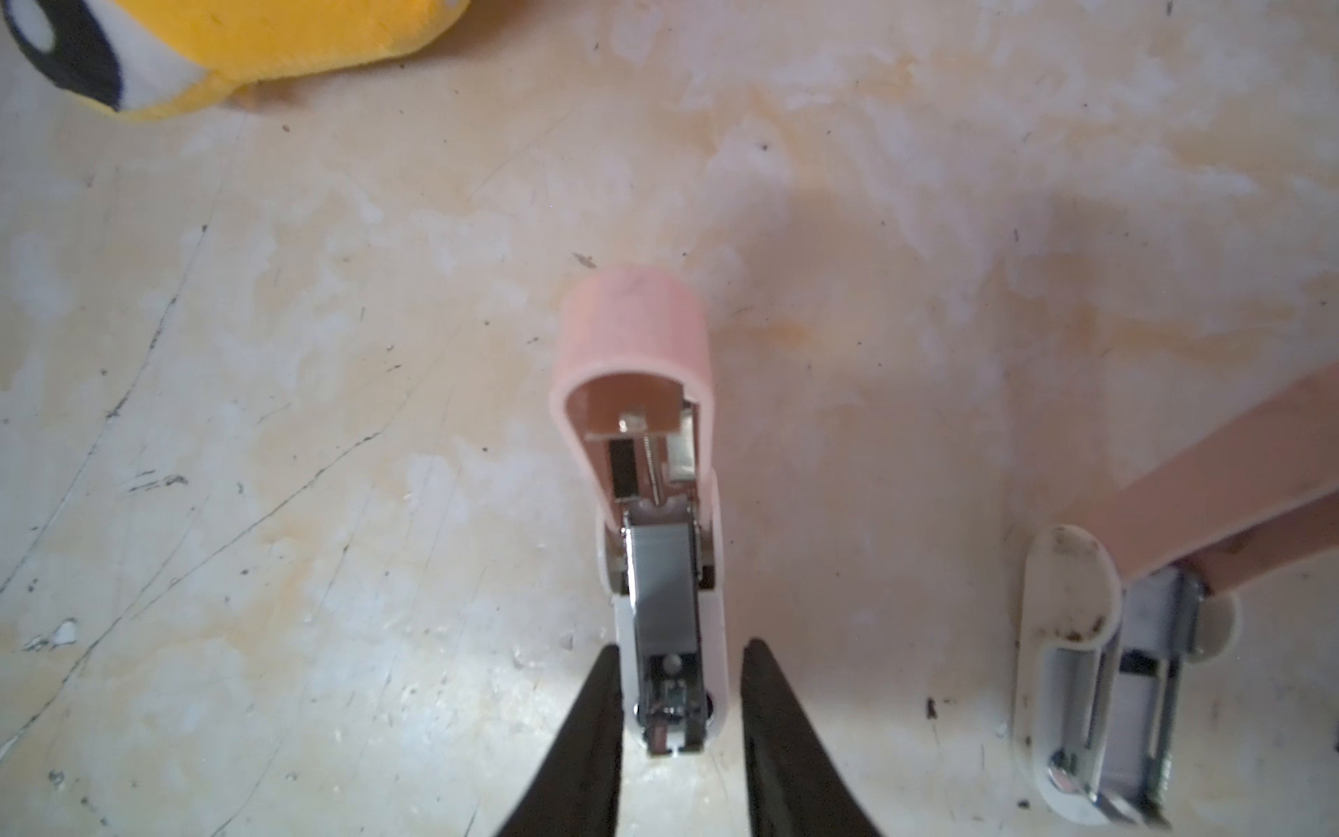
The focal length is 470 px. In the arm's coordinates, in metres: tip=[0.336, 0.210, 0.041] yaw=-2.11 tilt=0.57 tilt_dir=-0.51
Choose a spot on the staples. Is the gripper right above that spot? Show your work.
Staples: pixel (663, 579)
Going straight down, the gripper lands at: (674, 657)
Offset right in the image ≈ -0.002 m
Offset up in the image ≈ 0.017 m
Image right, in the arm's axes = (cos(yaw), sin(yaw)) = (cos(-2.11), sin(-2.11)) = (-0.513, -0.858)
Image up, in the arm's axes = (-sin(yaw), cos(yaw)) = (0.858, -0.513)
Move = offset right × image right + offset up × image up = -0.002 × (-0.513, -0.858) + 0.017 × (0.858, -0.513) = (0.016, -0.007) m
Goal = tip + move = (0.336, 0.210) + (0.016, -0.007) = (0.352, 0.203) m
Length of the move = √(0.016² + (-0.007)²) = 0.017 m
Lined up (within 0.02 m)? 0.017 < 0.02, so yes
